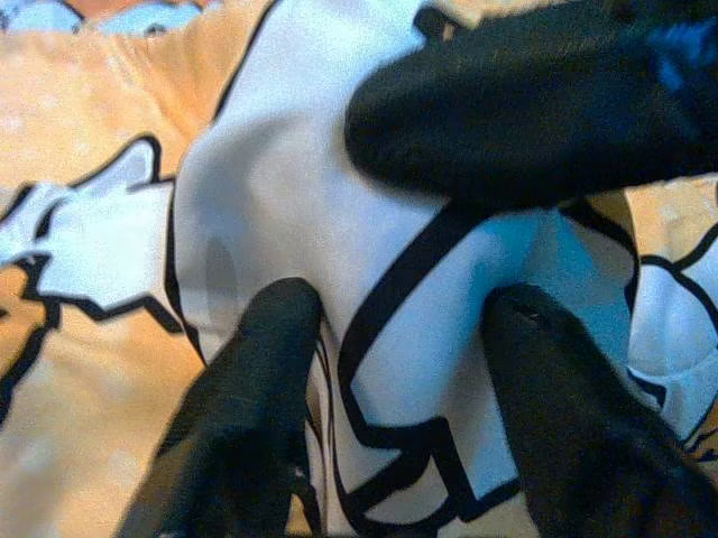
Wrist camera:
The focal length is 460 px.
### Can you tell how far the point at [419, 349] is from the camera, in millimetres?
Roughly 87 mm from the viewpoint.

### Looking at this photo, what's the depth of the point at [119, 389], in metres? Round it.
About 0.16 m.

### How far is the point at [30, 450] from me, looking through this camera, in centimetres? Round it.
15 cm from the camera.

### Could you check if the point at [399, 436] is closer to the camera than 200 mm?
Yes

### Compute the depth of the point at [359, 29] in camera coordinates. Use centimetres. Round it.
The camera is 9 cm from the point at [359, 29].

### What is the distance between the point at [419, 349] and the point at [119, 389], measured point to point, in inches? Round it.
roughly 5 in

